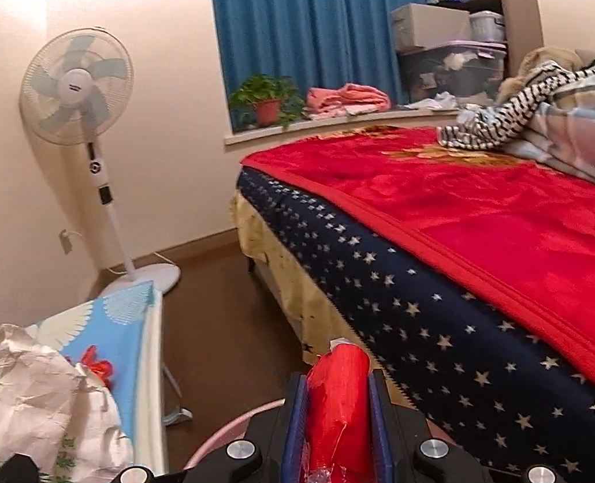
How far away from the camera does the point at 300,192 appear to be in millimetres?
566

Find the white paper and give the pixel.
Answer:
[41, 410]

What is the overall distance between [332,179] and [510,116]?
41.6 cm

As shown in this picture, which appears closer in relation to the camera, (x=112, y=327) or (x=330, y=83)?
(x=112, y=327)

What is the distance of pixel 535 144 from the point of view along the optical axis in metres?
0.551

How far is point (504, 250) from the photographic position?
24.0 cm

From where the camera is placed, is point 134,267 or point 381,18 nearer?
point 134,267

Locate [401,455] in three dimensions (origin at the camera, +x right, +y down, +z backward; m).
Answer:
(0.024, 0.050, -0.069)

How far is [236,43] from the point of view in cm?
197.7

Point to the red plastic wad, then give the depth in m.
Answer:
(336, 438), 0.088 m

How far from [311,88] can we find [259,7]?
0.675 meters

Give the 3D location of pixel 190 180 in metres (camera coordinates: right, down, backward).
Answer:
(-0.489, -0.288, -1.562)

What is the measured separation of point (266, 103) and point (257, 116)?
0.084 meters

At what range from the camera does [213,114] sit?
1.509 meters

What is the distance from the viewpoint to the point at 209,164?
5.161 ft

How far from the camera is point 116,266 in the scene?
1539 mm

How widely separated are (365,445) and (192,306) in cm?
124.0

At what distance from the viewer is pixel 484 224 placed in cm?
28.2

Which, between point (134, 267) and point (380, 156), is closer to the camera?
point (380, 156)
